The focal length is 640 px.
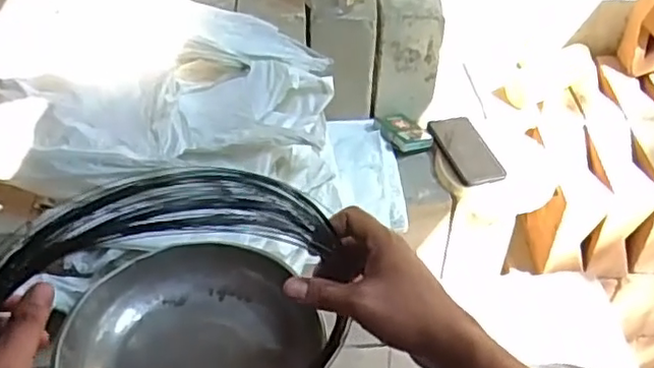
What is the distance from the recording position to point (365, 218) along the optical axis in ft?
1.657

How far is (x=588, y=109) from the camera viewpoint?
1179mm

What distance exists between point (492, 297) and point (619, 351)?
0.218 metres

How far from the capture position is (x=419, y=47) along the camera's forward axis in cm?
103.2

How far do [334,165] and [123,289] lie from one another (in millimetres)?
393

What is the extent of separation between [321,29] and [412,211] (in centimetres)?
31.6

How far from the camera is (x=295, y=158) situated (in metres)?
0.909

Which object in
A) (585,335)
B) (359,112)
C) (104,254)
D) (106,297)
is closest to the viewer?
(106,297)

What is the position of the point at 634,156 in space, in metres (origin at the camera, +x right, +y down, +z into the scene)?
(0.534, -0.049, 1.086)

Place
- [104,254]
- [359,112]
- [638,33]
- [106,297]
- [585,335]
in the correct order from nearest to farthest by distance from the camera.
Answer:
[106,297] < [104,254] < [585,335] < [359,112] < [638,33]

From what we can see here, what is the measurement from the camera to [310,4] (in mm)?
1011

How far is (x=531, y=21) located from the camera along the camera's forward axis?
4.122ft

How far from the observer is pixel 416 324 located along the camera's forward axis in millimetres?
444

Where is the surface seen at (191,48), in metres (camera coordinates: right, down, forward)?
(-0.185, -0.186, 0.909)

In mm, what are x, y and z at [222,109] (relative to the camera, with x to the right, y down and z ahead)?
(-146, -104, 919)

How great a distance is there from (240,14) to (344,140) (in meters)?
0.255

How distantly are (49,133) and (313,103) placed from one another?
1.161 ft

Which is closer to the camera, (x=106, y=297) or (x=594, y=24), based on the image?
(x=106, y=297)

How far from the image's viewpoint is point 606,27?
131.0 centimetres

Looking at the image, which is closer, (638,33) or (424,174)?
(424,174)

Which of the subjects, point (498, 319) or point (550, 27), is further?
point (550, 27)

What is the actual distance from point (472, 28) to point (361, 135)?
1.226ft

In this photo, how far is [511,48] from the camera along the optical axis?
126.0 cm
